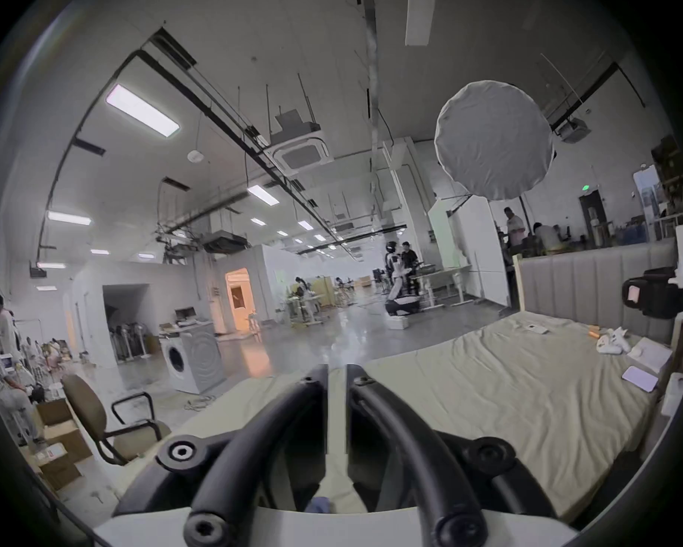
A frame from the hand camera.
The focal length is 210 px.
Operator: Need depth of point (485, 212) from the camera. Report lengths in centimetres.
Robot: 249.7 cm.
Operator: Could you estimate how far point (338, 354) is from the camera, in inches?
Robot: 113.3 in.
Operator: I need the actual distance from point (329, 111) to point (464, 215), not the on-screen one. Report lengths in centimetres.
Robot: 410.4 cm.
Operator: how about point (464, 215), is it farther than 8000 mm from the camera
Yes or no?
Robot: No.
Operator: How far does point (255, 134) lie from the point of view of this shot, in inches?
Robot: 175.4 in.
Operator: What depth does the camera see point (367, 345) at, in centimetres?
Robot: 294.9 cm.
